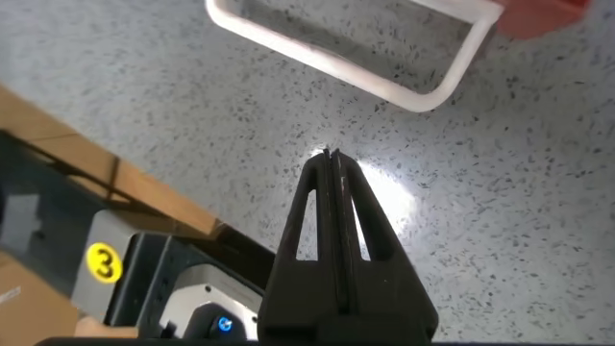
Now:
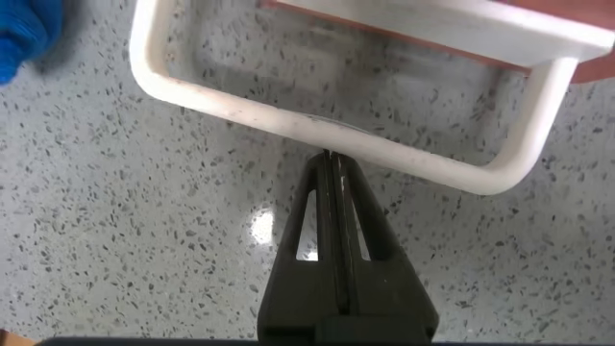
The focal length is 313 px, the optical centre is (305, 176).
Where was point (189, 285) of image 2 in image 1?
[237, 146]
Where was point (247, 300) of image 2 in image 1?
[273, 161]
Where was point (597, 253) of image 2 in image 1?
[536, 159]
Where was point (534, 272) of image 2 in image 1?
[482, 169]
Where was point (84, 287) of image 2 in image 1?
[172, 140]
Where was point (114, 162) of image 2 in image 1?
[196, 54]
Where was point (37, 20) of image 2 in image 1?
out of view
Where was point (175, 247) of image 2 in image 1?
[230, 118]
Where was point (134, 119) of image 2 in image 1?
[210, 23]
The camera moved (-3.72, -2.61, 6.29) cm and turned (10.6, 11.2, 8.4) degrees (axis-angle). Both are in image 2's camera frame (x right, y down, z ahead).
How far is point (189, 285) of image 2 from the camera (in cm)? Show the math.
In image 1: (237, 146)
Lens distortion: small
Corrected for the turn = (237, 146) rotated by (-10.6, -11.2, -8.4) degrees = (169, 220)
Parallax in y = 220 − 285 = -65 px
Pixels from centre = 220 − 176 = 44 px
Depth = (focal length × move down − pixels from centre × move ahead) / parallax = (313 × (-2.61) − 44 × 6.29) / (-65) = (-816.93 − 276.76) / (-65) = -1093.69 / (-65) = 16.8 cm
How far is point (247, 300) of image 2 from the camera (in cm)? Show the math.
In image 1: (273, 161)
Lens distortion: small
Corrected for the turn = (273, 161) rotated by (-10.6, -11.2, -8.4) degrees = (211, 230)
Parallax in y = 230 − 300 = -70 px
Pixels from centre = 230 − 176 = 54 px
Depth = (focal length × move down − pixels from centre × move ahead) / parallax = (313 × (-2.61) − 54 × 6.29) / (-70) = (-816.93 − 339.66) / (-70) = -1156.59 / (-70) = 16.5 cm
